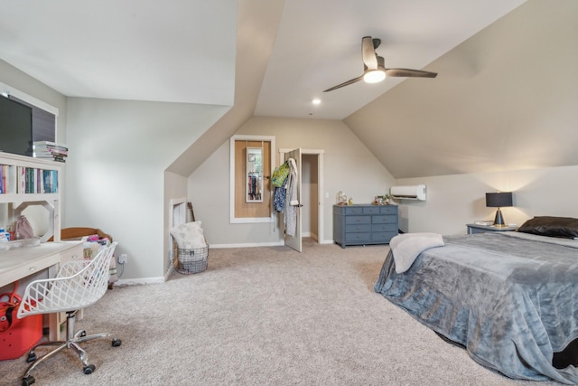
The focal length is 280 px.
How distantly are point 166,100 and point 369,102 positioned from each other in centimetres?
323

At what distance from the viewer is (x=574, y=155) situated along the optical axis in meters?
3.10

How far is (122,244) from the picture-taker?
3379 mm

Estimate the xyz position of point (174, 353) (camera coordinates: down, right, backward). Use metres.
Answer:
(1.14, -0.81, -1.97)

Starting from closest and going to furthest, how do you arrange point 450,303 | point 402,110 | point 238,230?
1. point 450,303
2. point 402,110
3. point 238,230

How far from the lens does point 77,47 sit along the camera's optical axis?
6.71 feet

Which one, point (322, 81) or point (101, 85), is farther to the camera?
point (322, 81)

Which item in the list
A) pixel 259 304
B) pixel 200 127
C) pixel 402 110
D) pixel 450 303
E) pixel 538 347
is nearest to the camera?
pixel 538 347

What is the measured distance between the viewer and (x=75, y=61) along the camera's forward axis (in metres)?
2.27

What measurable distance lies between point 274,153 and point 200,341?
4.08m

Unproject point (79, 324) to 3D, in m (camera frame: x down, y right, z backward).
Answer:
(1.13, -1.81, -2.40)

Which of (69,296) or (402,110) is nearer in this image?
(69,296)

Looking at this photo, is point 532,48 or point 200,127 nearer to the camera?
point 532,48

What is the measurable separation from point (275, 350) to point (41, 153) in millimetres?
2528

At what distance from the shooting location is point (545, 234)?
9.95 ft

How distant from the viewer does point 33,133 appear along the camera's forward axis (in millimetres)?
2674

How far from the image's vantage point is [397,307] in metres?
2.69

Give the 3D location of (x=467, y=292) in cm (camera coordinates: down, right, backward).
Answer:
(75, 134, -208)

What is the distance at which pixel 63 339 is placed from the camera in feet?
7.33

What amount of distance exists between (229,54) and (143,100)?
5.69 feet

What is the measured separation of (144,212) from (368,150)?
4.67m

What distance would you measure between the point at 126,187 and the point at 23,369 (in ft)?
6.51

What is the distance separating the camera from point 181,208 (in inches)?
188
